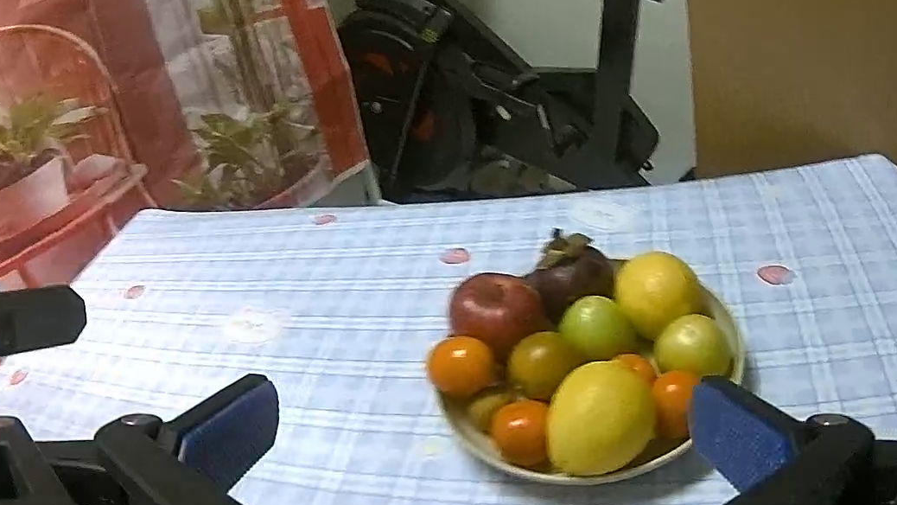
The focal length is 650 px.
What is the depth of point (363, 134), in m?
1.45
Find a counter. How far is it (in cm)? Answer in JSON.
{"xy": [874, 275], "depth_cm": 42.1}
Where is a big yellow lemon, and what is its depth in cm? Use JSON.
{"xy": [602, 418], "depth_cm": 30.3}
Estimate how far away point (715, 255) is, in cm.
48.5
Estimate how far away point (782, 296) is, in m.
0.43
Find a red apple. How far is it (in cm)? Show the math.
Location: (496, 307)
Edge pixels: (463, 336), (531, 288)
Size in pixels = √((531 − 463)² + (336 − 288)²) = 83 px
True size ≈ 5.2 cm
Distance from the camera = focal length × true size / size in pixels = 650 × 5.2 / 83 = 40.7 cm
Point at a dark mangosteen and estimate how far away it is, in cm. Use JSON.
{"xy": [572, 277], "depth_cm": 41.7}
